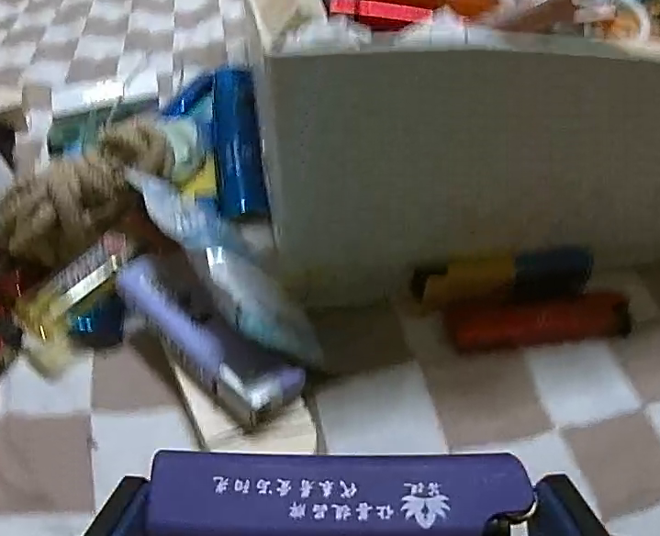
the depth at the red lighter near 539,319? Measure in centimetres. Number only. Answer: 20.6
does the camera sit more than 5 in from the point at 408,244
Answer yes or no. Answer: Yes.
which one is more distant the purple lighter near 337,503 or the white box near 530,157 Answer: white box
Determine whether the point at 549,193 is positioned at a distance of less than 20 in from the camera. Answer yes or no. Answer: Yes.
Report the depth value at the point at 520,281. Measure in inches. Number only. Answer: 8.5
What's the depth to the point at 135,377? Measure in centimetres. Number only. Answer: 19.2
